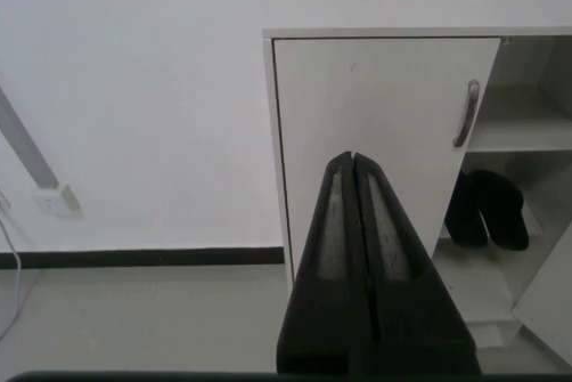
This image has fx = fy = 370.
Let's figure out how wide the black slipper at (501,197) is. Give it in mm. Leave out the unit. 99
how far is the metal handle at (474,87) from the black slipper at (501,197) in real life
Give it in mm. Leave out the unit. 470
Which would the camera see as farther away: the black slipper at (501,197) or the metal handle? black slipper
